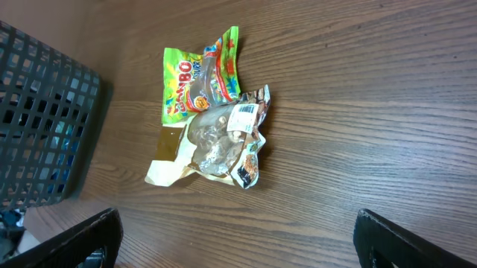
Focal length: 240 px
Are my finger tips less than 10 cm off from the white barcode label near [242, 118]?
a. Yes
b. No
b
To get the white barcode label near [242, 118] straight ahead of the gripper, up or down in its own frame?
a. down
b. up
a
